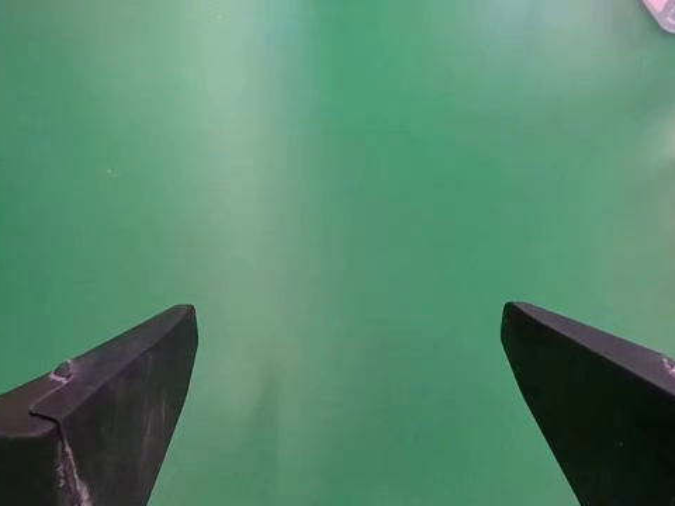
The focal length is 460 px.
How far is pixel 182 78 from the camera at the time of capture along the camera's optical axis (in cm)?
25.0

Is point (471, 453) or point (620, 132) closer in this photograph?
point (471, 453)

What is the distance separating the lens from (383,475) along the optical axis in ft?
0.569

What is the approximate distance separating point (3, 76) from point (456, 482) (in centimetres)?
30.7

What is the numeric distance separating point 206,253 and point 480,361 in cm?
12.9

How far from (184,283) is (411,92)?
15.6 cm

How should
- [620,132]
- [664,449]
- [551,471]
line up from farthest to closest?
[620,132] > [551,471] > [664,449]

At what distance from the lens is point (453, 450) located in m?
0.178

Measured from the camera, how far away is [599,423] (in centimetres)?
7.9

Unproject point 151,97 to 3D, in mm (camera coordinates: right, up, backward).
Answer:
(-101, 84, -243)

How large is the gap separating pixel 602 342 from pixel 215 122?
0.684ft

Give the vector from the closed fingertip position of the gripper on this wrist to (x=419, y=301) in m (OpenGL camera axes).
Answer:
(0.030, -0.002, -0.093)

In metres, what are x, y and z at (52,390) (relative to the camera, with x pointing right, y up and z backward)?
(-0.041, -0.020, -0.064)

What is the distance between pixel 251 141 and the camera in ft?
0.766

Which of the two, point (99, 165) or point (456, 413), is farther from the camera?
point (99, 165)

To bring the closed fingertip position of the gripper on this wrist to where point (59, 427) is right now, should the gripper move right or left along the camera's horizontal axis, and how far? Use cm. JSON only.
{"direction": "left", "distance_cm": 4.2}

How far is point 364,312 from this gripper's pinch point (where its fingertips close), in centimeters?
9.0

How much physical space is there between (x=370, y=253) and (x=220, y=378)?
0.280 ft

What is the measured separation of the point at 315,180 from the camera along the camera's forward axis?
0.740 ft

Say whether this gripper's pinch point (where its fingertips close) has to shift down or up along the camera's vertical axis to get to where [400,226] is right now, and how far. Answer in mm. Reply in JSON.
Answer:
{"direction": "up", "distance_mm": 31}

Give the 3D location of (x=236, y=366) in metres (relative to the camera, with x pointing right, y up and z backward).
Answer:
(-0.042, -0.047, -0.188)

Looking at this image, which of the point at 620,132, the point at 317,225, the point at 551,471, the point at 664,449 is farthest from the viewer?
the point at 620,132

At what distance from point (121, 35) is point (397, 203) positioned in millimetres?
191

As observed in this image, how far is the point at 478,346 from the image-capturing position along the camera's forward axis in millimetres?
195

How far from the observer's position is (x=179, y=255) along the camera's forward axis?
0.207 meters

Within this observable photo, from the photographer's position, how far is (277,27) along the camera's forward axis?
0.878 ft

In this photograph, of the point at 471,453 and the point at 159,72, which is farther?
the point at 159,72
